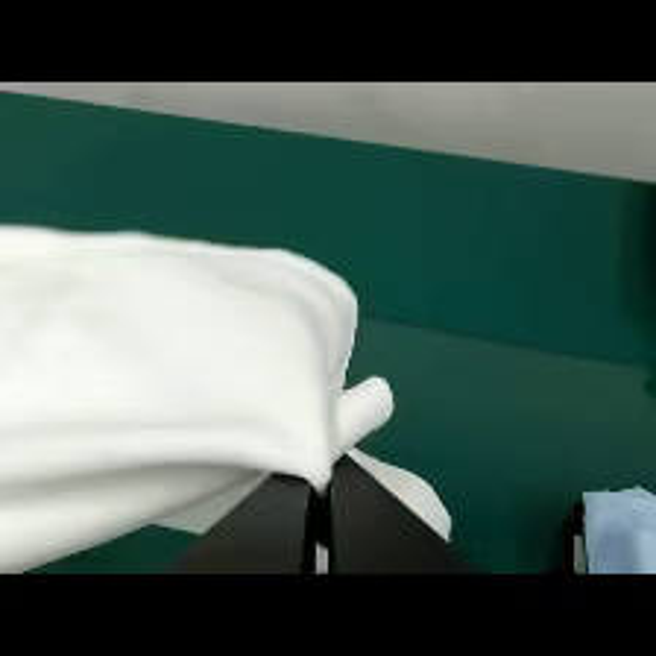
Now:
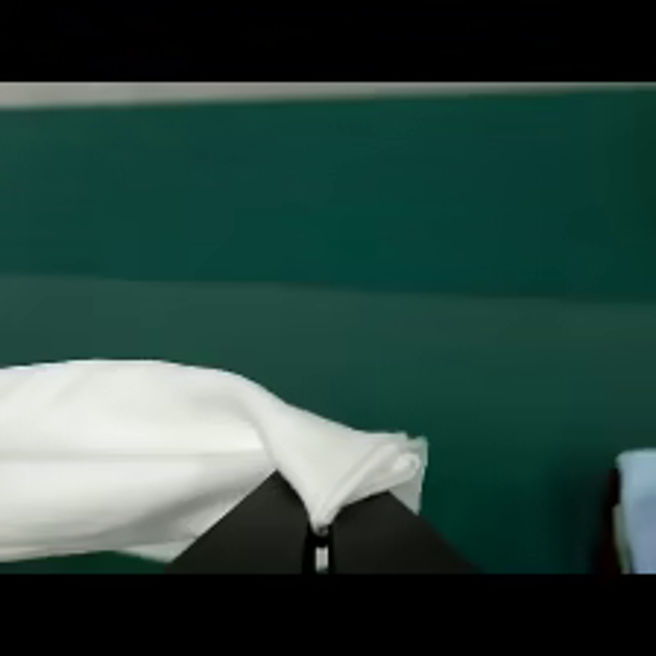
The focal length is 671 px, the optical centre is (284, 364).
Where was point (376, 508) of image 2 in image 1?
on the gripper
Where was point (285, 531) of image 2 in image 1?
on the gripper
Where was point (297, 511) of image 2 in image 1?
on the gripper
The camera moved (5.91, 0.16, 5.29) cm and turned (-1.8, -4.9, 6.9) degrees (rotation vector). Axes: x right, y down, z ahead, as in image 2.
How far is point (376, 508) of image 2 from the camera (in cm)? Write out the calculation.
In image 1: it moves with the camera, so can't triangulate
Estimated depth ~ 13.0 cm
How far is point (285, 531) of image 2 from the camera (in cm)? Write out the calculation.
In image 1: it moves with the camera, so can't triangulate
Estimated depth ~ 11.8 cm
